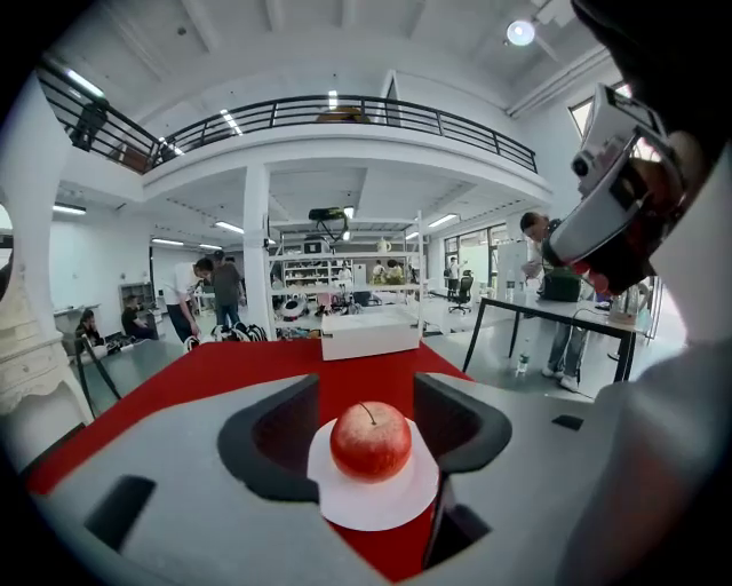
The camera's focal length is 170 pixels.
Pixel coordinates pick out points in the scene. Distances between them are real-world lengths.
range point x=263, y=228 to point x=498, y=356: 312 centimeters
point x=271, y=317 observed depth: 204 centimeters
camera range to point x=404, y=285: 220 centimeters
point x=263, y=228/point x=384, y=401 farther from lens: Point x=263, y=228
nearest to cam (point x=255, y=181|point x=370, y=309): Point x=255, y=181
distance from camera to point x=498, y=356: 160 centimeters
